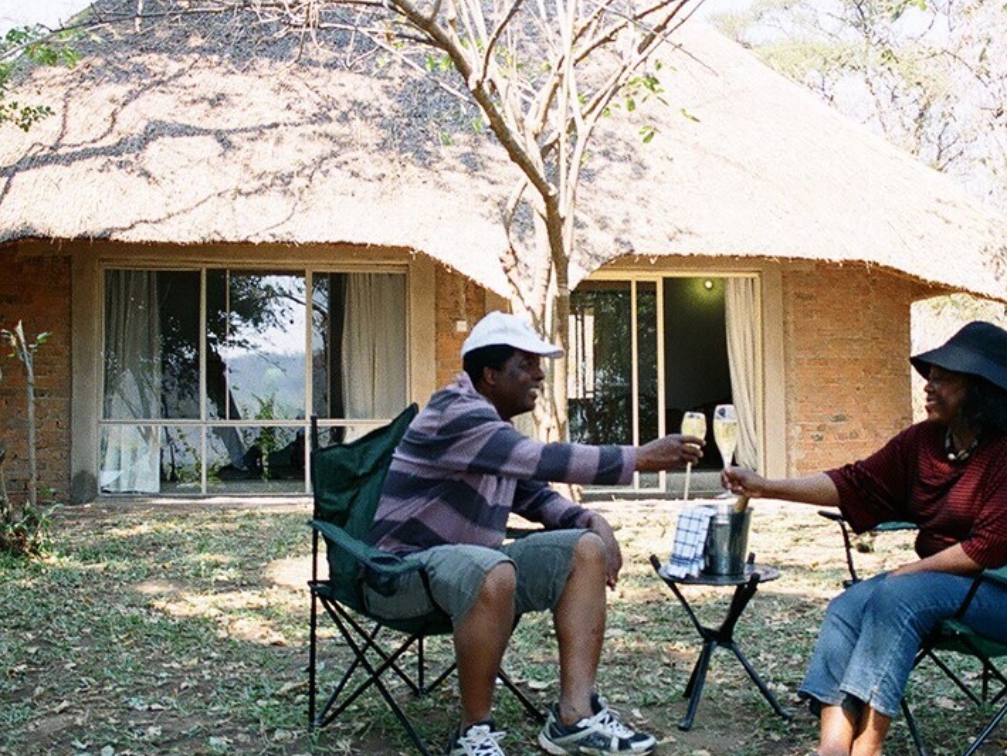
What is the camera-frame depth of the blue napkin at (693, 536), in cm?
330.3
